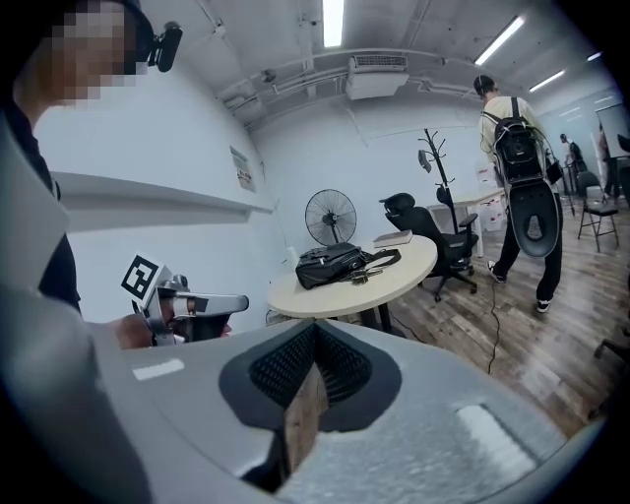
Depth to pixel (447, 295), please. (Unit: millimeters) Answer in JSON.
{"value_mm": 1101}

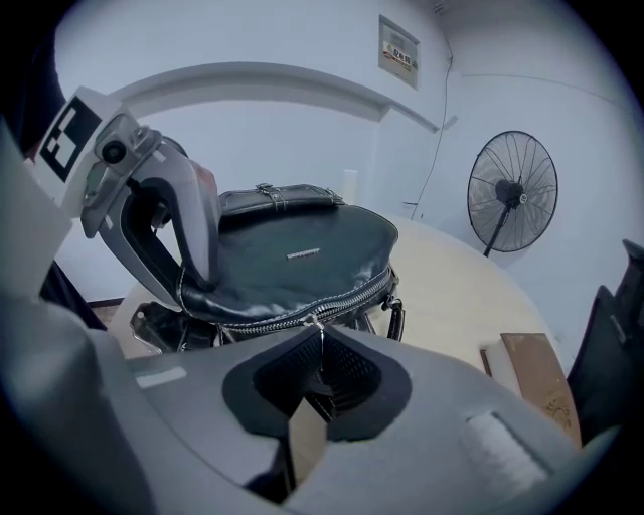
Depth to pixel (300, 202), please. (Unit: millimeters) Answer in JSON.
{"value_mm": 232}

